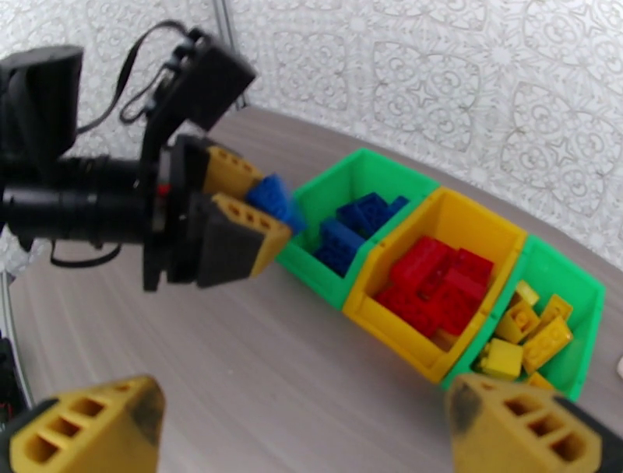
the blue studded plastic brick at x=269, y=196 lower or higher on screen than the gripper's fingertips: higher
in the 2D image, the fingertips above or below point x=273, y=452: above
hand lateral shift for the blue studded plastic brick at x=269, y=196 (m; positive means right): -0.03
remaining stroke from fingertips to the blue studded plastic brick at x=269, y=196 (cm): 16
